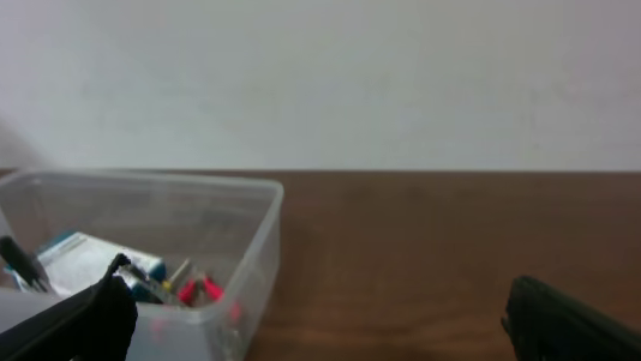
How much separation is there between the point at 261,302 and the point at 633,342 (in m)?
0.327

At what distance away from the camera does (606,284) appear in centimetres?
39.4

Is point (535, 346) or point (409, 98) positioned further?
point (409, 98)

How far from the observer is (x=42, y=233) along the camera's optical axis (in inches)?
17.65

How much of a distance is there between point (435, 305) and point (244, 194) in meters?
0.217

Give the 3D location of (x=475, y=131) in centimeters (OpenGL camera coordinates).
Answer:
(24.0, 7.6, -60.0)

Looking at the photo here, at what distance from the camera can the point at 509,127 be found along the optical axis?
59.4 centimetres

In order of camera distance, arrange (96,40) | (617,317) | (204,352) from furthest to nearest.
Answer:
(96,40) > (617,317) > (204,352)

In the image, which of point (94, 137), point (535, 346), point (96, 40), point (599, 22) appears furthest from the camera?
point (94, 137)

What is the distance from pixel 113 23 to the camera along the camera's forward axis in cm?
55.6

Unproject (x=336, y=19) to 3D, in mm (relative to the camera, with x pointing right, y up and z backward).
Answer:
(23, 224, -534)

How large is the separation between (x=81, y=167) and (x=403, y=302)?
60.1 cm

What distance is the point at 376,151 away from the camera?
627 mm

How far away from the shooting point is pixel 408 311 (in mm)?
371

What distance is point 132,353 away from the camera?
0.915ft

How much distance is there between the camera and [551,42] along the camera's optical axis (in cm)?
53.2

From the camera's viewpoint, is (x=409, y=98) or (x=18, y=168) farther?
(x=18, y=168)

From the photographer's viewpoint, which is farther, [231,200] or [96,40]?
[96,40]

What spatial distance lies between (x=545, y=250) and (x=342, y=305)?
0.815 feet

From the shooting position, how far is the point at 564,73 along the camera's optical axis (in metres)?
0.551

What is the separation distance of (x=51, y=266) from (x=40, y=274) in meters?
0.019

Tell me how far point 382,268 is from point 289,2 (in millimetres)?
371

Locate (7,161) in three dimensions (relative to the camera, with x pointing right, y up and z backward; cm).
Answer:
(-55.9, 3.4, -68.5)
